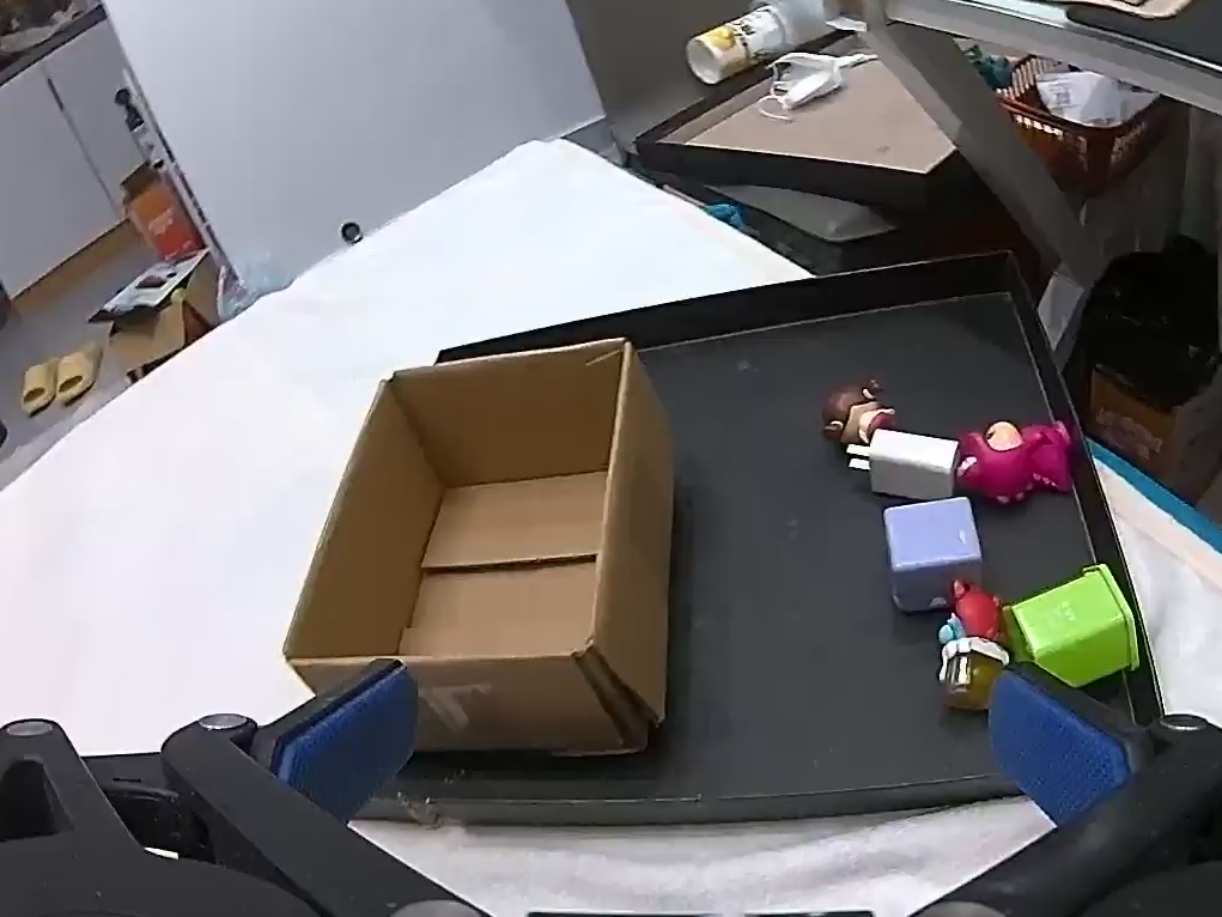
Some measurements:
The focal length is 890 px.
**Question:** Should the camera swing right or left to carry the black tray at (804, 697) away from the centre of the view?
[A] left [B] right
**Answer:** A

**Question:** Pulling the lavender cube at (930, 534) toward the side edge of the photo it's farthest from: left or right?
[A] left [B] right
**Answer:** A

